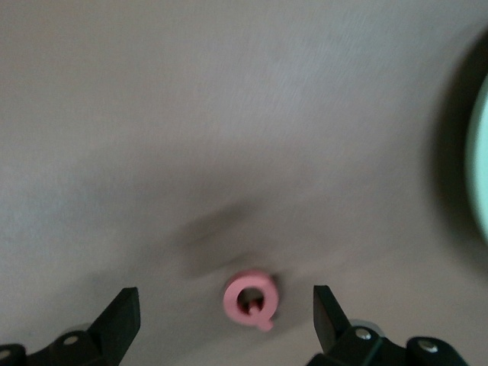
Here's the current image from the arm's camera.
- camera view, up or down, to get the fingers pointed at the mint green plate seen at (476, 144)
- Up.
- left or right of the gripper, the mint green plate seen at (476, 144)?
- Right.
